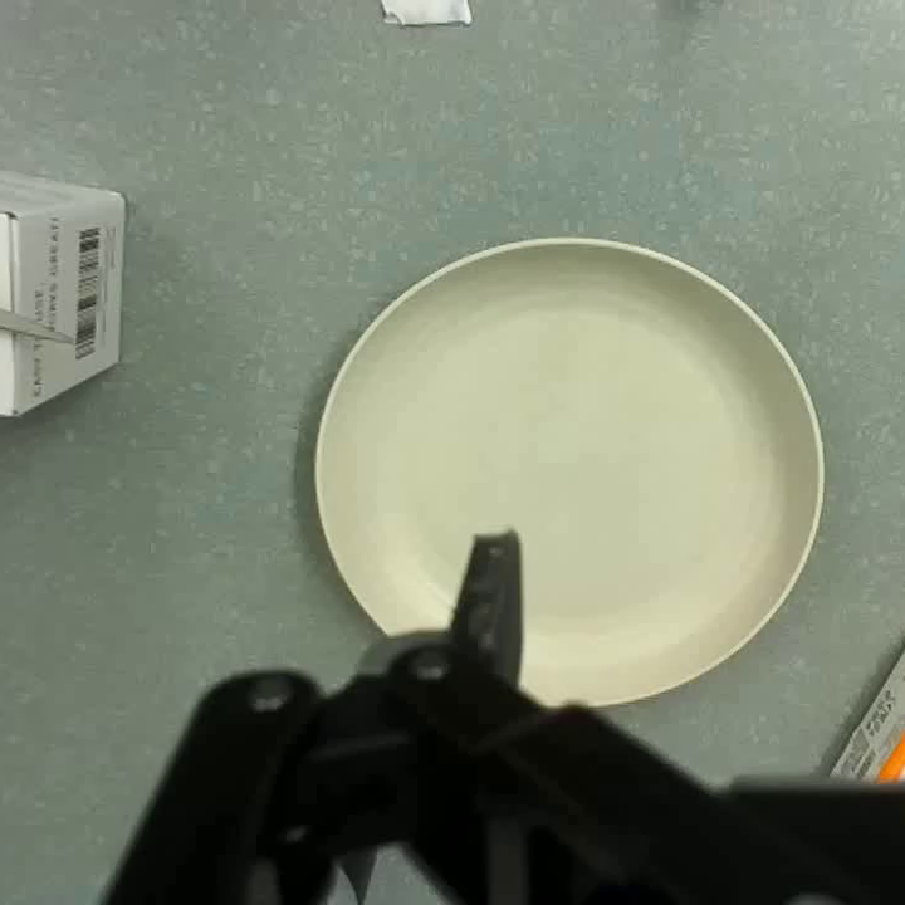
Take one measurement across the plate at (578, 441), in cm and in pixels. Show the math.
Physical size ≈ 25.3 cm
Edge pixels: (340, 366), (806, 563)
Size in pixels = √((806 − 340)² + (563 − 366)²) = 506 px
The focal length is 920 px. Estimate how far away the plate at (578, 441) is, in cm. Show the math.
Depth = focal length × physical size / size in pixels = 920 × 25.3 / 506 = 46.0 cm
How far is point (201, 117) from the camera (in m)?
0.431
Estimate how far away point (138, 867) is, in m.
0.083
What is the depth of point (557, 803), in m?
0.085
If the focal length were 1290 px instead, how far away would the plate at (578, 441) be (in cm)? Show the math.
Depth = focal length × physical size / size in pixels = 1290 × 25.3 / 506 = 64.5 cm
